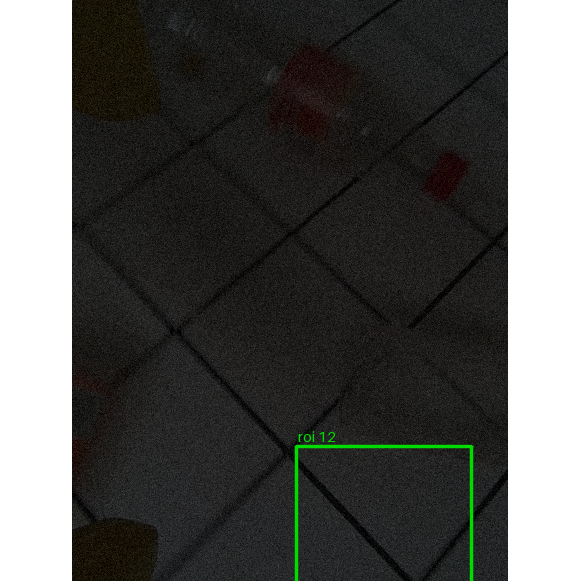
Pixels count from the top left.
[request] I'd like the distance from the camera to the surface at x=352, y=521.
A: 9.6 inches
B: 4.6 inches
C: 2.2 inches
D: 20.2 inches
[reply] A: 9.6 inches
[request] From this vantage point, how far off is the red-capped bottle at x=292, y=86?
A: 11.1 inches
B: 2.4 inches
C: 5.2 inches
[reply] A: 11.1 inches
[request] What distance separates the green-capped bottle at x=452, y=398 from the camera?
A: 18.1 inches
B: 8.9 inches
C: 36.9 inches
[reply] B: 8.9 inches
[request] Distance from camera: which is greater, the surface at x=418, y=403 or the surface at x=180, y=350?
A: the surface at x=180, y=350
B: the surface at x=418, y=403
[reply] A: the surface at x=180, y=350
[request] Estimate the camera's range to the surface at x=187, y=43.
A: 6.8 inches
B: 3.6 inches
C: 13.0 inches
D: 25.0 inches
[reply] C: 13.0 inches
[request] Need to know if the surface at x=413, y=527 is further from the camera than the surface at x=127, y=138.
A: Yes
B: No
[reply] B: No
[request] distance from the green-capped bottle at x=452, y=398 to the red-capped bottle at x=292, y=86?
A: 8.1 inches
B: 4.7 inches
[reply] A: 8.1 inches
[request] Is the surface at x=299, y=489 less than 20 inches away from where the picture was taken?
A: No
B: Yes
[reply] B: Yes
